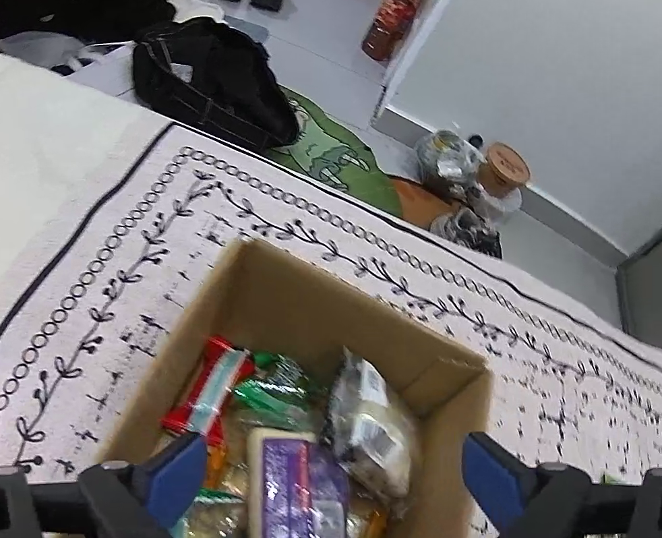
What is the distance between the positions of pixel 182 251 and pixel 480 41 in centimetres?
108.6

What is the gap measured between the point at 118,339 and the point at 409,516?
19.8cm

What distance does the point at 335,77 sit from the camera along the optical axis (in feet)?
4.768

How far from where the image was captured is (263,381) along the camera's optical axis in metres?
0.267

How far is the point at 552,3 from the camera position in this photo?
100.3cm

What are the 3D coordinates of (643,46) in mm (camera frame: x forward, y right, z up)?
(981, 765, 577)

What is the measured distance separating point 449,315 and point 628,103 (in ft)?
3.574

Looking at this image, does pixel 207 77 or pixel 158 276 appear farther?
pixel 207 77

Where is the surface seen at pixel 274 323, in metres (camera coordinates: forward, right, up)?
(0.280, -0.032, -0.030)

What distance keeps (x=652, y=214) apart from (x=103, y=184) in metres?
1.475

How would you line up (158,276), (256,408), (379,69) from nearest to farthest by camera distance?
(256,408) < (158,276) < (379,69)

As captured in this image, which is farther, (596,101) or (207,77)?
(596,101)

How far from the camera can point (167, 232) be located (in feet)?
1.144

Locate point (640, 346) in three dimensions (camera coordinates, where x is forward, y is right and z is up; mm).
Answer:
(475, 342, -78)

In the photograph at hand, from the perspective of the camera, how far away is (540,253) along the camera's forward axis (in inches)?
51.96

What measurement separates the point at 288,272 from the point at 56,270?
0.165 m

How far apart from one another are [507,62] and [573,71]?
17.3 cm

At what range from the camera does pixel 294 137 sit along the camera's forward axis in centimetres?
108.9

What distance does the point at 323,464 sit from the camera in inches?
9.29

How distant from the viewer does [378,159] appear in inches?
49.98

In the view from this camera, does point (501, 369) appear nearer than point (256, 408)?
No

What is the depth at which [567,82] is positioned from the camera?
112.9cm

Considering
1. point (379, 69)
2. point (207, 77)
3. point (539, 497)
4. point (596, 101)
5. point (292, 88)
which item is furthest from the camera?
point (379, 69)
